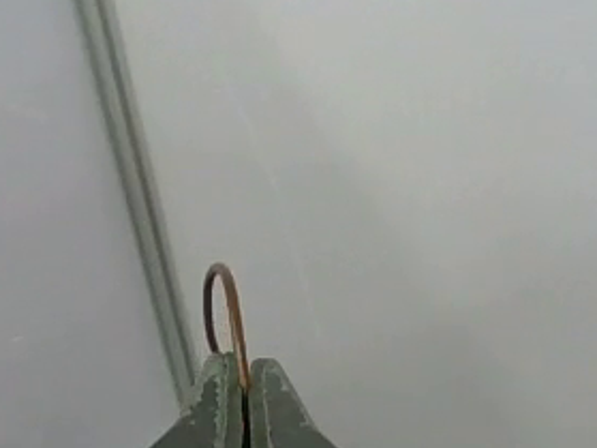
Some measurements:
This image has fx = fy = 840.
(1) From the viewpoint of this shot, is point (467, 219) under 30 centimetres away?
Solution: no
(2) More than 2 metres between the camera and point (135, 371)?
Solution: no
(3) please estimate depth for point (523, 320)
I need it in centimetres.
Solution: 70.1 centimetres
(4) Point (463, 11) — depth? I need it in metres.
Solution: 0.618 metres
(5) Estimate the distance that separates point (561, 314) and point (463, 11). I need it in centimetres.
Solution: 24.8 centimetres
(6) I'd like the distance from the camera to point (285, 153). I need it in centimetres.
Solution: 79.4 centimetres
